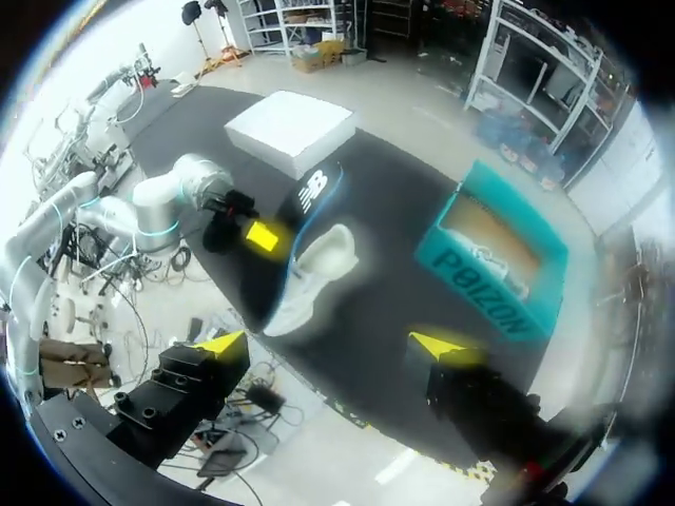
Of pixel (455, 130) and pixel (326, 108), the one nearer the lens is pixel (326, 108).
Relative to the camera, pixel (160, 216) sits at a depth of 346 millimeters.
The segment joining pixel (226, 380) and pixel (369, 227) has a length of 534 millimeters.
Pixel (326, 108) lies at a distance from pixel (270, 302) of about 668 millimeters.
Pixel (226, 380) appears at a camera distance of 78 millimeters.
